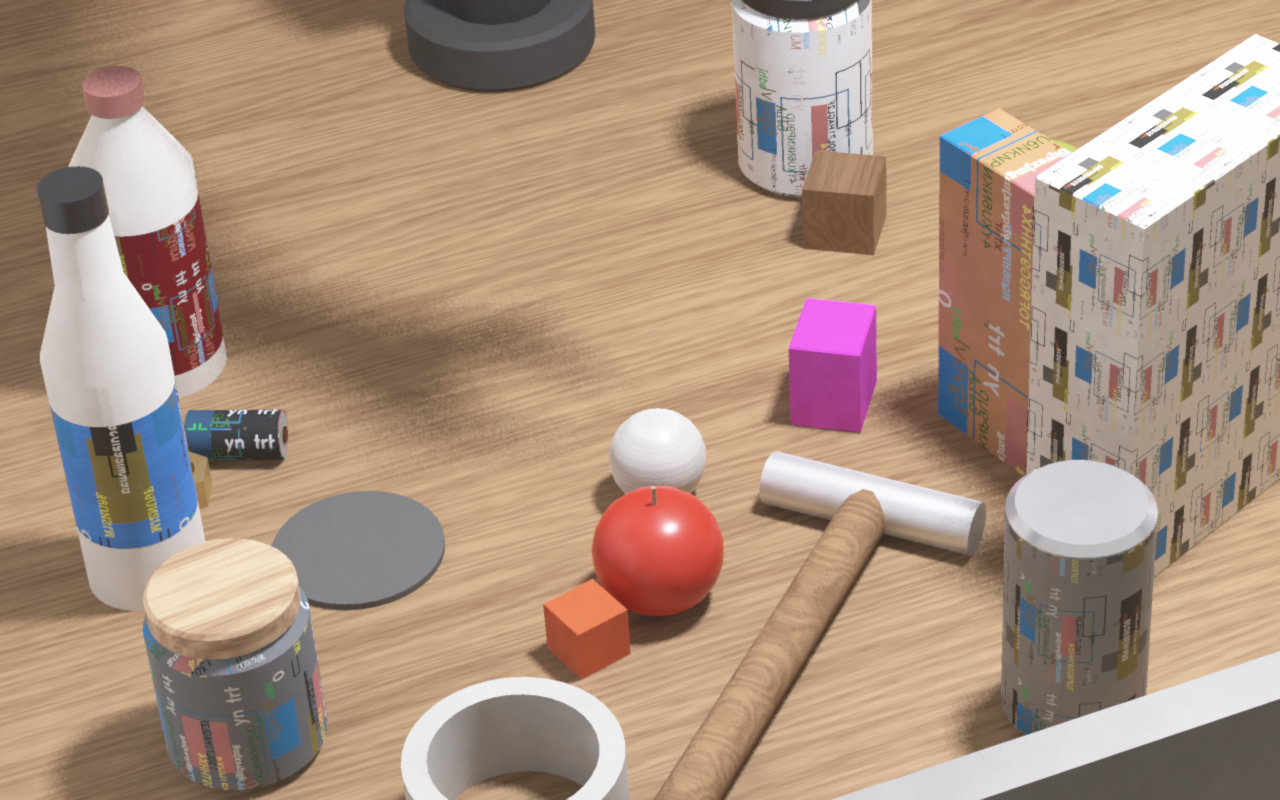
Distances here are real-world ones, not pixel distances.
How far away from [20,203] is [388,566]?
422 mm

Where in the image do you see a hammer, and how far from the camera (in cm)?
(812, 598), 142.8 cm

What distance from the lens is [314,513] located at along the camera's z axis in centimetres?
153.1

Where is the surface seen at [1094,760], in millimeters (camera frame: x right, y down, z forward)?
(148, 117, 984)

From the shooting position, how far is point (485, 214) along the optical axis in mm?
1744

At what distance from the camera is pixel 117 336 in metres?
1.397

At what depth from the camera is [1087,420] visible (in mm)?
1407

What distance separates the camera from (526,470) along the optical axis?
1.556 meters

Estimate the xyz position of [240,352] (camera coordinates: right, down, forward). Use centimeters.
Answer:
(-21.8, -2.6, 165.1)

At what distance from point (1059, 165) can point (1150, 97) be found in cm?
46.4

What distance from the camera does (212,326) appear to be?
1.618 metres

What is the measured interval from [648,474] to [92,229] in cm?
30.4

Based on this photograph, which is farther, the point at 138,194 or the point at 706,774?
the point at 138,194

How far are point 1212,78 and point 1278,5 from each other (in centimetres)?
49.5

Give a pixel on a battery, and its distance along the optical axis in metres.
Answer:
(237, 434), 1.559 metres

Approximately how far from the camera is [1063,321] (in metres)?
1.387

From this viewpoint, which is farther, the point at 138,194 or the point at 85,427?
the point at 138,194

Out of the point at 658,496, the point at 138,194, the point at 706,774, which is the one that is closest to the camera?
the point at 706,774

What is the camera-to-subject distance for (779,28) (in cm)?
166.8
